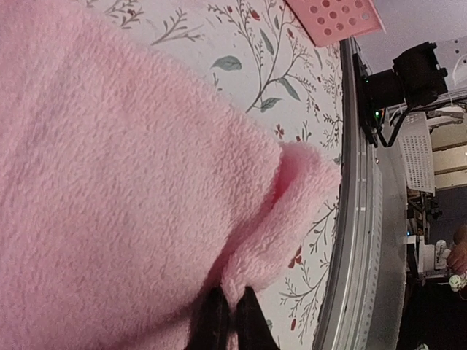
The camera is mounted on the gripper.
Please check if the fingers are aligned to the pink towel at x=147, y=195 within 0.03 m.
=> no
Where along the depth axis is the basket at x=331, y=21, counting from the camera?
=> I'd say 0.220 m.
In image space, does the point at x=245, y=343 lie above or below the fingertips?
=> The point at x=245, y=343 appears below the fingertips in the photo.
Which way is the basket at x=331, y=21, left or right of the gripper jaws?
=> I'd say right.
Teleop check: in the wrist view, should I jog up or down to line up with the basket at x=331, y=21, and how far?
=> 0.139 m up in the wrist view.
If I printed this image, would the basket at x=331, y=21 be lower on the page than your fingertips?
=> No.
